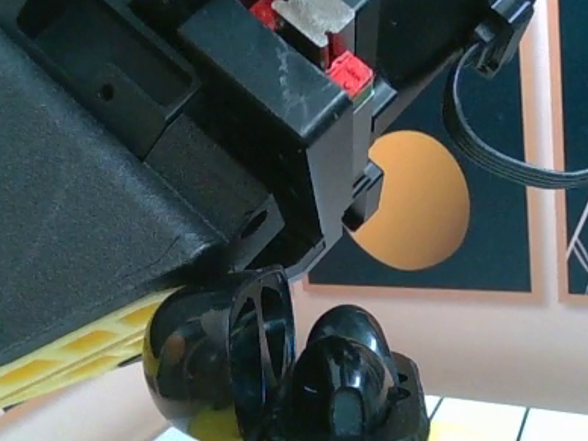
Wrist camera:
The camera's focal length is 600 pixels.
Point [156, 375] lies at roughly 7.4 centimeters from the camera.
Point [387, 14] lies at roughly 10.4 centimeters from the camera.
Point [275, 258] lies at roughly 12.5 centimeters from the camera.
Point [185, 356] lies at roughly 7.2 centimeters from the camera.
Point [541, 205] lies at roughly 67.0 centimeters from the camera.
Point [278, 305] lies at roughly 8.8 centimeters from the camera.
